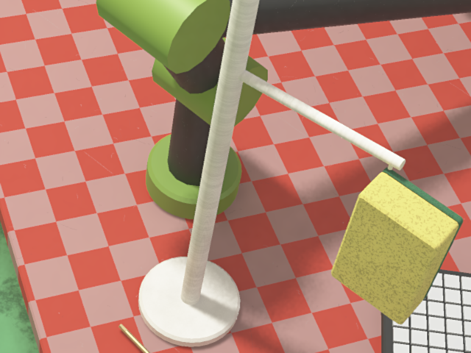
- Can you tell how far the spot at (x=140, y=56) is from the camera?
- 4.7 ft
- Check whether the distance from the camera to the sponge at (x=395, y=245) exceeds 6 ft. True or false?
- false
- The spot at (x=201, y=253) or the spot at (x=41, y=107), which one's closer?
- the spot at (x=201, y=253)
